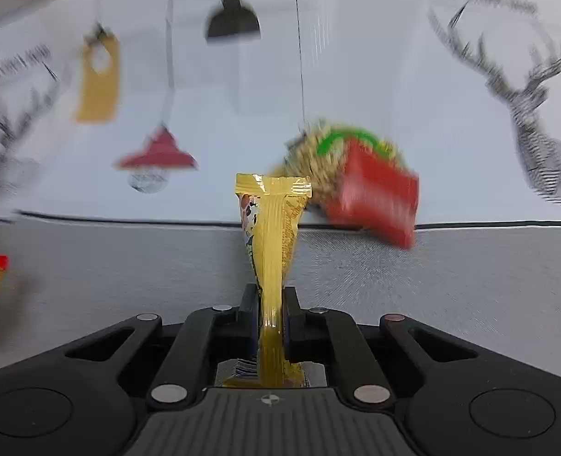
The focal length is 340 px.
### is the camera less than 20 inches away from the surface at (461,43)
Write 1 for yes and 0 for no.
1

### I'd like the distance from the camera to the surface at (516,379). Roughly is fine. Answer in a sentence.
Looking through the camera, the surface at (516,379) is about 2 inches away.

### Quick one: depth of the red packet seen at (376,195)? Roughly is fine. Answer in a sentence.
Seen from the camera, the red packet seen at (376,195) lies at a depth of 8 inches.

### Estimate the distance that separates the surface at (445,106) and the surface at (101,61). Roughly is fine. Answer in a sentence.
The Euclidean distance from the surface at (445,106) to the surface at (101,61) measures 14 inches.

### please estimate depth for the surface at (46,33)
Roughly is fine. Answer in a sentence.
In this image, the depth of the surface at (46,33) is roughly 12 inches.

### For the log: distance between the red packet seen at (376,195) and the surface at (46,33)? Roughly is fine. Answer in a sentence.
Taking depth into account, the red packet seen at (376,195) and the surface at (46,33) are 17 inches apart.

### distance camera the surface at (445,106)
Roughly is fine. Answer in a sentence.
The surface at (445,106) lies at roughly 11 inches from the camera.

### Let me know the depth of the surface at (101,61). Roughly is fine. Answer in a sentence.
The surface at (101,61) appears at a camera distance of 13 inches.

